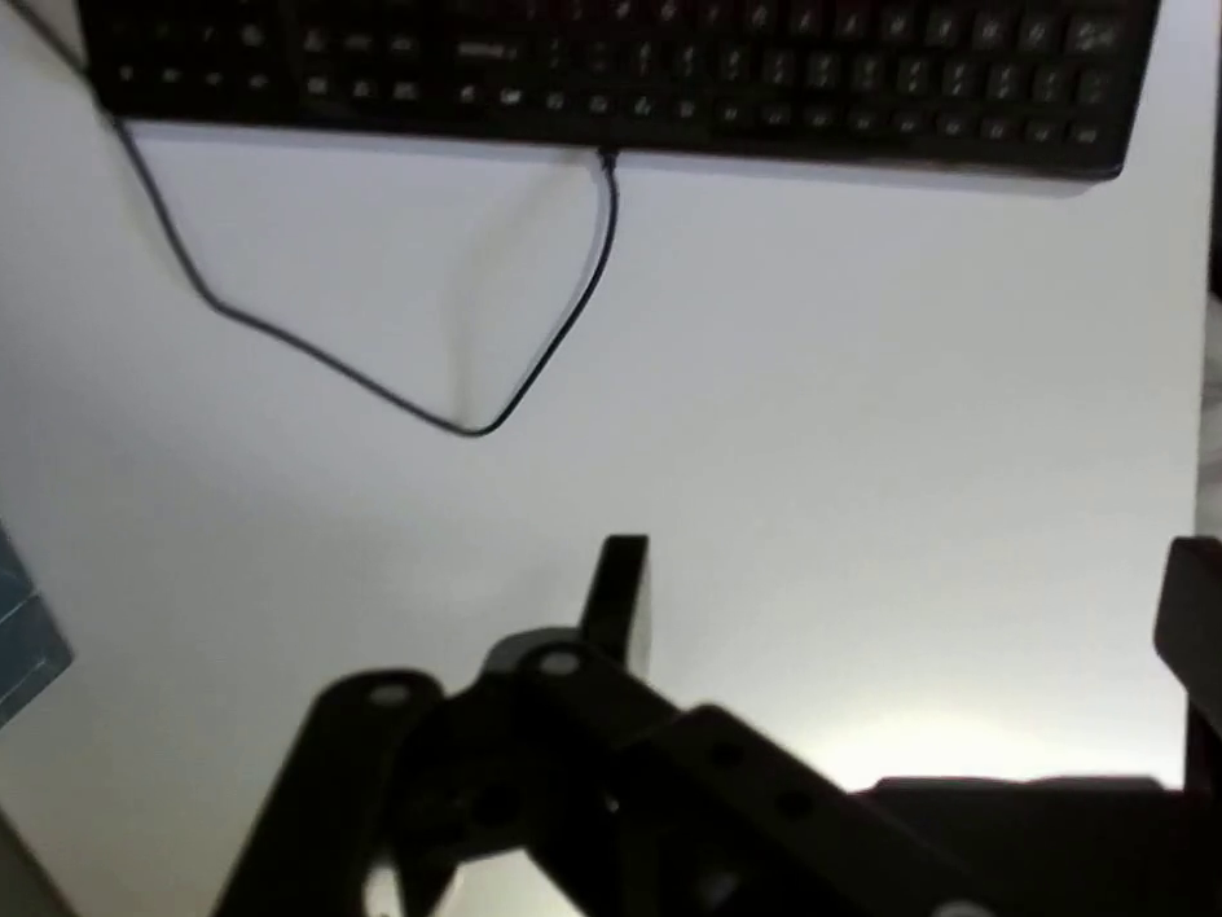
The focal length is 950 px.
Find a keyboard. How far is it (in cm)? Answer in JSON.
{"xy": [968, 82], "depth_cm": 39.7}
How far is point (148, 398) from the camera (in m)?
0.507
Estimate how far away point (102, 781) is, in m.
0.651
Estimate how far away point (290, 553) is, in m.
0.551
